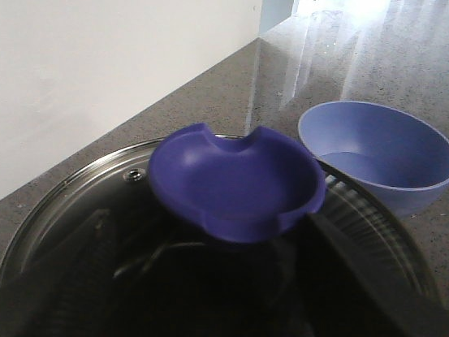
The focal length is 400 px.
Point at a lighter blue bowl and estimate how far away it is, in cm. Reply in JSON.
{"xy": [388, 149], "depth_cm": 45.1}
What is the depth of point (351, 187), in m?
0.20
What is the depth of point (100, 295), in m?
0.10
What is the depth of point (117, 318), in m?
0.15
